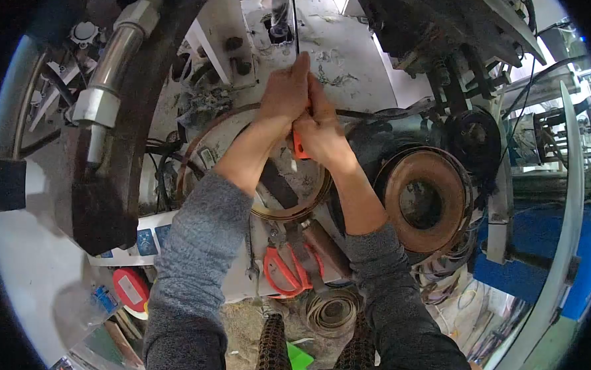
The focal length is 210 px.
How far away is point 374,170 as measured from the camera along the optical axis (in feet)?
1.08

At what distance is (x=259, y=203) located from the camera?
13.70 inches

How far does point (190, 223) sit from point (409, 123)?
1.282 feet

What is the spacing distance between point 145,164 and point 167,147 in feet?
0.29

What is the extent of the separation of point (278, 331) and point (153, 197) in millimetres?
699

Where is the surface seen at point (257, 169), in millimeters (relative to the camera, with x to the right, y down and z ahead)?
(-41, -17, 220)

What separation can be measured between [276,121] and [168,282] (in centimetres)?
20.7

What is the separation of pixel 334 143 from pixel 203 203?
0.17 m

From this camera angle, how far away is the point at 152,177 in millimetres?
335

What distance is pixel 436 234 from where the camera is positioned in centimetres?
29.1

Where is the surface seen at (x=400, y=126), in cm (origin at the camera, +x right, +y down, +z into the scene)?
(19.4, -10.9, 33.5)

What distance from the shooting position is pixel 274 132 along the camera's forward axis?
0.22m

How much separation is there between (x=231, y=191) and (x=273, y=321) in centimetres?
79.5

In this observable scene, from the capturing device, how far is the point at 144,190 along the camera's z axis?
335mm

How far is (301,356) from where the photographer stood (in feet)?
2.67

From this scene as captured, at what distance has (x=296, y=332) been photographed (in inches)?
35.67

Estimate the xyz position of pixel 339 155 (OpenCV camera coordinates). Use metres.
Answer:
(0.054, -0.036, 0.248)

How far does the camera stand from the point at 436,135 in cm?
34.6
